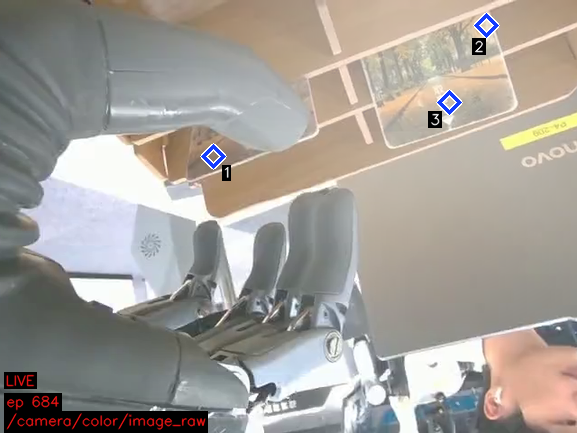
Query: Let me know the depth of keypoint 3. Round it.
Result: 16 centimeters.
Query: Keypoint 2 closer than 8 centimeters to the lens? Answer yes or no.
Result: No.
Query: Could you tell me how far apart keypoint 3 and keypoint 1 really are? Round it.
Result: 10 centimeters.
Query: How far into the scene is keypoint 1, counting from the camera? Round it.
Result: 15 centimeters.
